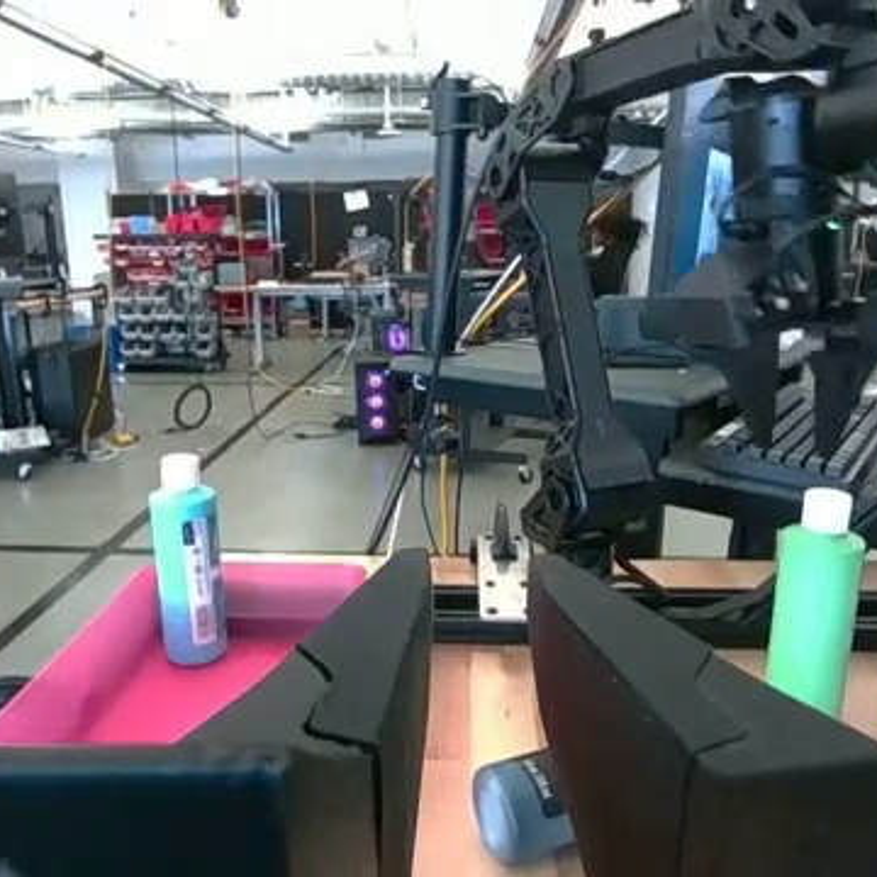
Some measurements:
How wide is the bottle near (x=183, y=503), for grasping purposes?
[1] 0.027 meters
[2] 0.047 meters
2
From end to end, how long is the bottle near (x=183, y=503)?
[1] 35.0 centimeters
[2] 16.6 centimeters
2
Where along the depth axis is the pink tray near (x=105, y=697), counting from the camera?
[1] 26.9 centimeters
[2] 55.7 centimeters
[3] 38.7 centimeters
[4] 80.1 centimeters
2
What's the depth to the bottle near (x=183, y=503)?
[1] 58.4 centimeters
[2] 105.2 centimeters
1
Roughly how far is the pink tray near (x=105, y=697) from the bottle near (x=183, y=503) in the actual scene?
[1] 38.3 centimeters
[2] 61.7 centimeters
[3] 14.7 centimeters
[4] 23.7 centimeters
3
